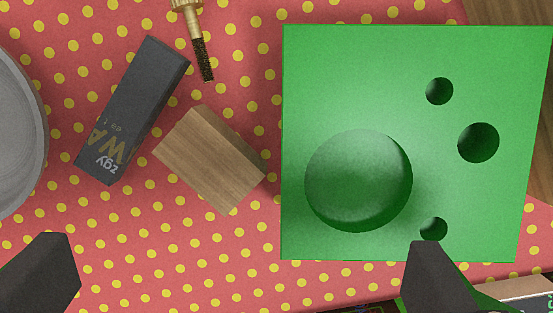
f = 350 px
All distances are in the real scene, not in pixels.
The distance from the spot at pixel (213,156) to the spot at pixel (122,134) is 5 centimetres.
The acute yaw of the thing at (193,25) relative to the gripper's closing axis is 75°.
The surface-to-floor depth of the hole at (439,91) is 1 centimetre.
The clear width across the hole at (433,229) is 1 centimetre.
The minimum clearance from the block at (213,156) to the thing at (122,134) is 1 centimetre.
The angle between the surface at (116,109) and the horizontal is 0°.
